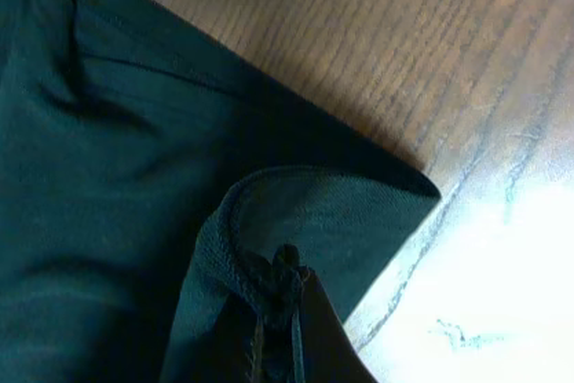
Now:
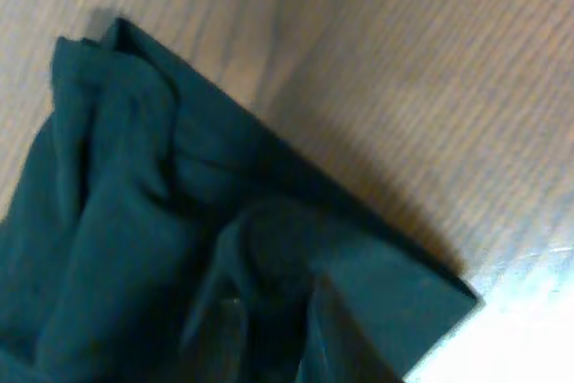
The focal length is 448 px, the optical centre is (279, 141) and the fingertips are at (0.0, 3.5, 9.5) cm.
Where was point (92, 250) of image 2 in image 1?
[8, 168]
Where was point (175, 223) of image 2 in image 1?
[91, 130]
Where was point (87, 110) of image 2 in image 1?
out of view
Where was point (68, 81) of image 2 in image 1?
out of view
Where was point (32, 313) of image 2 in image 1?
out of view
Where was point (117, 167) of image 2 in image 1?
[17, 76]
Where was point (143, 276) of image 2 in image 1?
[67, 189]
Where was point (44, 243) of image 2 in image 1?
out of view
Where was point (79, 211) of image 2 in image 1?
out of view
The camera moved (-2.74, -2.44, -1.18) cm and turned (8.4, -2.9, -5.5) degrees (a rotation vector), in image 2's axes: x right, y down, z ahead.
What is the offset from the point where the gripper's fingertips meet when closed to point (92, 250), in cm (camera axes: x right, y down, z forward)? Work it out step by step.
Same point in image 1: (8, 168)
Lens distortion: small
With the camera's turn undone = (8, 168) rotated by (-8.4, 2.9, 5.5) degrees = (30, 208)
Shift in x = 30 − 92 = -62 px
Pixels from centre = 30 − 279 = -249 px
Depth = (focal length × move right − pixels from centre × move ahead) / shift = (448 × (-2.74) − (-249) × (-1.18)) / (-62) = (-1227.52 − 293.82) / (-62) = -1521.34 / (-62) = 24.5 cm
Right of the camera = (x − centre x) × depth / focal length = (92 − 279) × 24.5 / 448 = -10.2 cm
Down from the camera = (y − centre y) × depth / focal length = (250 − 141) × 24.5 / 448 = 6.0 cm
Offset = (right, down, depth) − fingertips = (-10.2, 6.0, 24.5) − (0.0, 3.5, 9.5) = (-10.2, 2.5, 15.0) cm
Is that point where the fingertips would close? no
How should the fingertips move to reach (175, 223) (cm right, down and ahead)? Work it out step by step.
Same point in image 1: (91, 130)
Lens distortion: small
With the camera's turn undone = (91, 130) rotated by (-8.4, 2.9, 5.5) degrees = (115, 179)
Shift in x = 115 − 175 = -60 px
Pixels from centre = 115 − 279 = -164 px
Depth = (focal length × move right − pixels from centre × move ahead) / shift = (448 × (-2.74) − (-164) × (-1.18)) / (-60) = (-1227.52 − 193.52) / (-60) = -1421.04 / (-60) = 23.7 cm
Right of the camera = (x − centre x) × depth / focal length = (175 − 279) × 23.7 / 448 = -5.5 cm
Down from the camera = (y − centre y) × depth / focal length = (223 − 141) × 23.7 / 448 = 4.3 cm
Offset = (right, down, depth) − fingertips = (-5.5, 4.3, 23.7) − (0.0, 3.5, 9.5) = (-5.5, 0.8, 14.2) cm
Is that point where the fingertips would close? no
